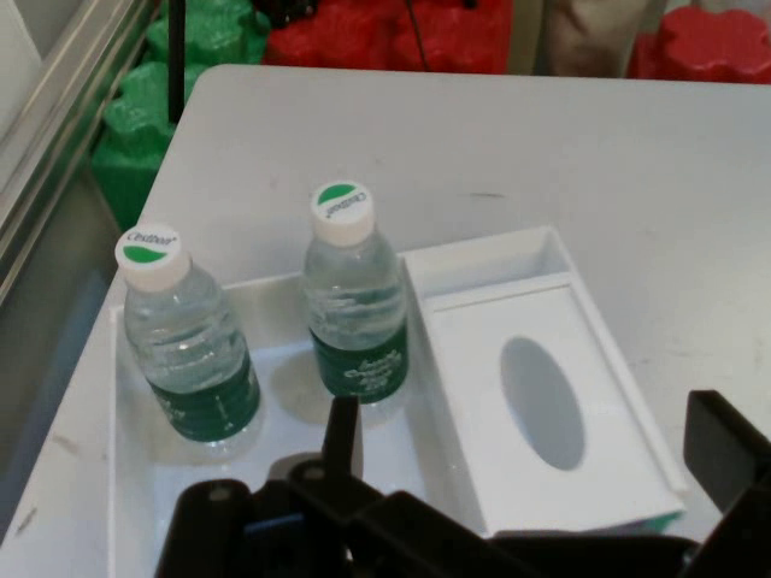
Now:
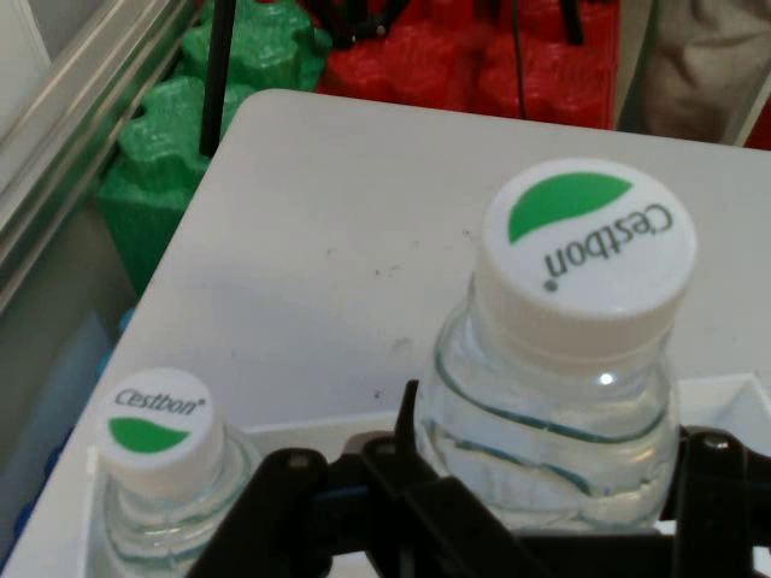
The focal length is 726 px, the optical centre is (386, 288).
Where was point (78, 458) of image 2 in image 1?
[102, 338]
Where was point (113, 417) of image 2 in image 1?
[126, 245]
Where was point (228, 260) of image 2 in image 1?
[196, 198]
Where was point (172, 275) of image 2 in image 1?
[156, 212]
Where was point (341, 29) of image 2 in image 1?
[276, 12]
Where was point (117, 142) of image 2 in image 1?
[102, 119]
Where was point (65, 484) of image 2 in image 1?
[95, 355]
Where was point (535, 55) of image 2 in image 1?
[438, 20]
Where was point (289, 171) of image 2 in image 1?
[239, 128]
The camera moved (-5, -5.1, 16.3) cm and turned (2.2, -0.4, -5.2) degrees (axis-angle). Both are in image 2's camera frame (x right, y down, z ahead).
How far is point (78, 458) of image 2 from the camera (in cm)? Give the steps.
Match in image 1: (102, 338)
Lens distortion: small
With the camera's turn undone = (102, 338) rotated by (-2.2, 0.4, 5.2) degrees = (102, 340)
Disparity in y = 340 - 458 = -118 px
Pixels from centre = 340 - 288 = 52 px
Depth = (focal length * move down - pixels from centre * move ahead) / disparity = (726 * (-5.1) - 52 * 16.3) / (-118) = (-3702.6 - 847.6) / (-118) = -4550.2 / (-118) = 38.6 cm
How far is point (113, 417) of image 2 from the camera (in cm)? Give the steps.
Match in image 1: (126, 245)
Lens distortion: small
With the camera's turn undone = (126, 245) rotated by (-2.2, 0.4, 5.2) degrees = (136, 250)
Disparity in y = 250 - 417 = -167 px
Pixels from centre = 250 - 288 = -38 px
Depth = (focal length * move down - pixels from centre * move ahead) / disparity = (726 * (-5.1) - (-38) * 16.3) / (-167) = (-3702.6 - (-619.4)) / (-167) = -3083.2 / (-167) = 18.5 cm
